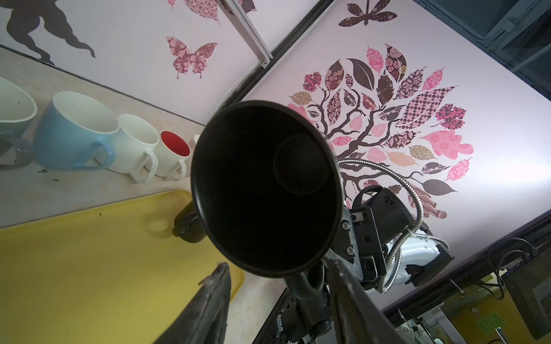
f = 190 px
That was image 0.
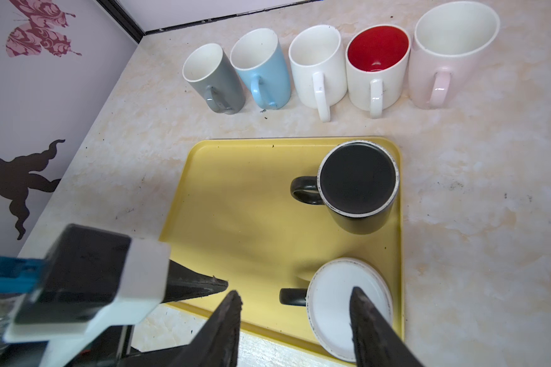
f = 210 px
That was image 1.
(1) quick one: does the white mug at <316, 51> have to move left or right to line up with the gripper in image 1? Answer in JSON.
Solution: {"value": "left"}
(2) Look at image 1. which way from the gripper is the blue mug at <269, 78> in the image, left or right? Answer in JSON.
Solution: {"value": "left"}
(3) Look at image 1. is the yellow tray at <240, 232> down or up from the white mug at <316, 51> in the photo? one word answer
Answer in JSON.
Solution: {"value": "down"}
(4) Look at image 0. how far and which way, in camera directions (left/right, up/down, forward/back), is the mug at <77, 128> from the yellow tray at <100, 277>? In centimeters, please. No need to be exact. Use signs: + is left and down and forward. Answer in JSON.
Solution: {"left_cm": 4, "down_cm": -20, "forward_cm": 1}
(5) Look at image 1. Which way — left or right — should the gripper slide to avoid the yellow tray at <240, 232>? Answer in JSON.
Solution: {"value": "right"}
